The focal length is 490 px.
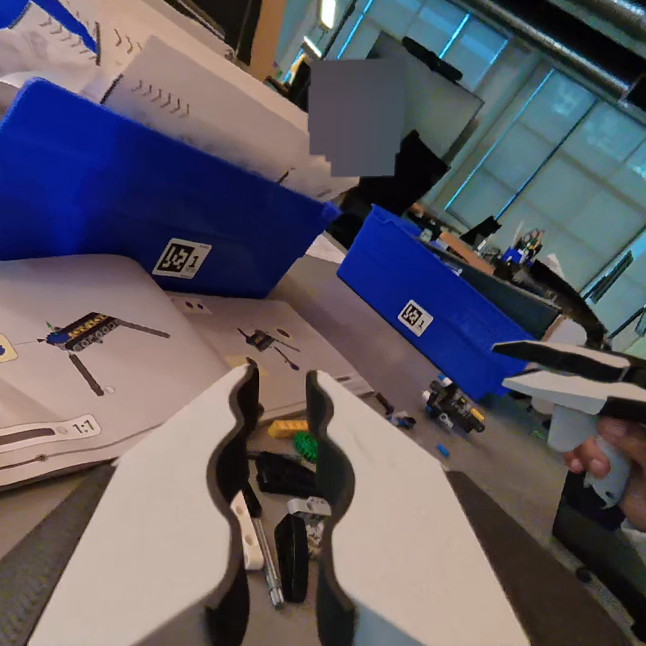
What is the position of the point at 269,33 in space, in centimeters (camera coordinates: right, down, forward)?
(-5.5, -26.9, 54.8)

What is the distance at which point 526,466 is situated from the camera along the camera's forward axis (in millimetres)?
555

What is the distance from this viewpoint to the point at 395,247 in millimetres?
682

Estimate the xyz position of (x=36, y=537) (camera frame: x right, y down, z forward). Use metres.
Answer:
(-0.047, 0.035, 0.072)

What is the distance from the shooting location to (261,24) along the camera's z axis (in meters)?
0.537

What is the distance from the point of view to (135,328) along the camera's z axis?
0.857 feet

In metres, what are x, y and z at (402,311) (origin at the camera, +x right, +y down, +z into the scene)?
(0.104, -0.003, 0.683)

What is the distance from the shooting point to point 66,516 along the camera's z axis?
76 mm

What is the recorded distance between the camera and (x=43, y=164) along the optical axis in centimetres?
23.5

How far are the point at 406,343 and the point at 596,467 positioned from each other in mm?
310

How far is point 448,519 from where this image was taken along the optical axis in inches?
3.15

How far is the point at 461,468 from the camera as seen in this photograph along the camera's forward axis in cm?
43.4

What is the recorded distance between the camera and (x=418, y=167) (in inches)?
109.22
